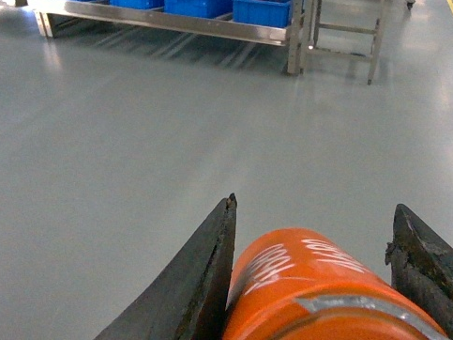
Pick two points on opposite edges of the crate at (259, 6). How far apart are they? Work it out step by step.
Actual size ~ 35.0 cm
Endpoints: (234, 5), (291, 9)
Apparent size = sqrt((291 - 234)**2 + (9 - 5)**2) = 57 px
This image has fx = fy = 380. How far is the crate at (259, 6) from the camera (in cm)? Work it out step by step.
Distance = focal length * actual size / apparent size = 380 * 35.0 / 57 = 233.3 cm
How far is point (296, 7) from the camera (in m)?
2.315
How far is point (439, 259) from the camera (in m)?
0.074
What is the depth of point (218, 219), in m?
0.084
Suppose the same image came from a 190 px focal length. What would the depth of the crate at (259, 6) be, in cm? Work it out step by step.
Distance = focal length * actual size / apparent size = 190 * 35.0 / 57 = 116.7 cm
